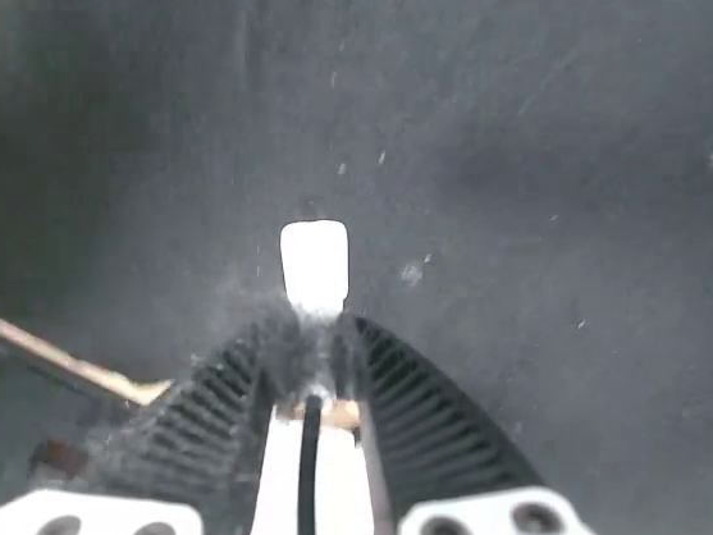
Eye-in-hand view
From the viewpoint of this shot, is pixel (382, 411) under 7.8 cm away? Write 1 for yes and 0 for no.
0
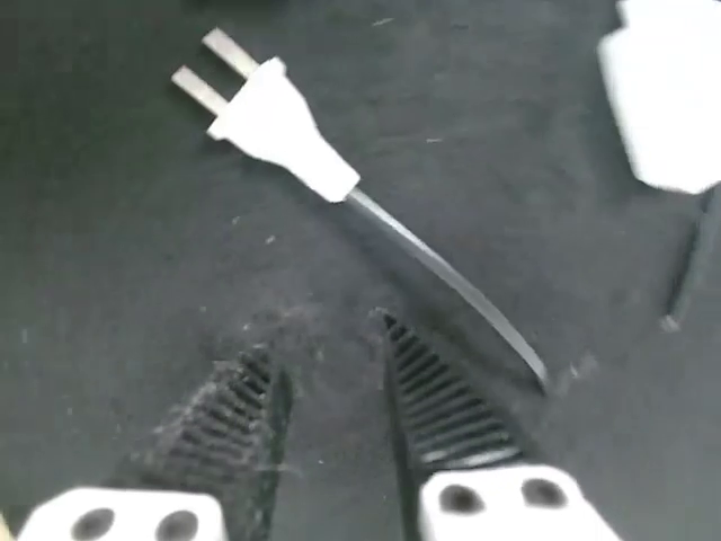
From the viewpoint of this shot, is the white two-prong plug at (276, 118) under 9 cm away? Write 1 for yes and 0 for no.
0
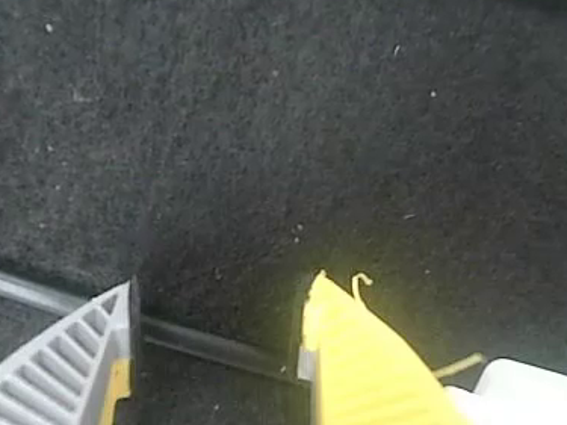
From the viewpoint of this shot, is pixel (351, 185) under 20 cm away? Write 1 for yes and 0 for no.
1
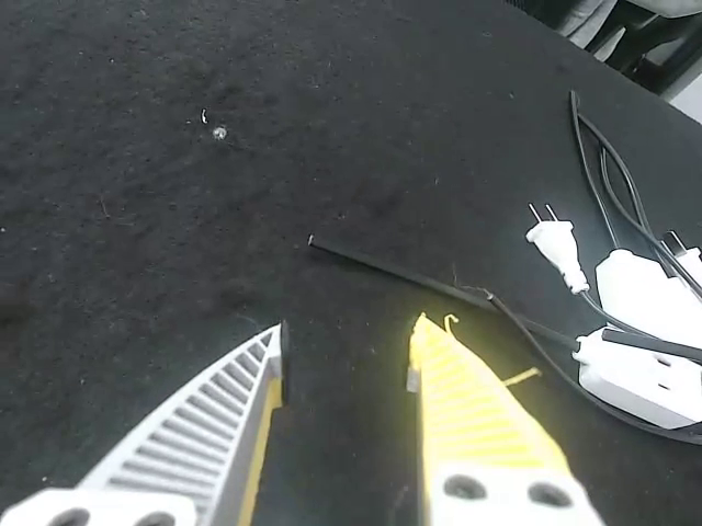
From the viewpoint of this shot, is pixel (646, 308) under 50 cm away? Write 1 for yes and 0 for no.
1
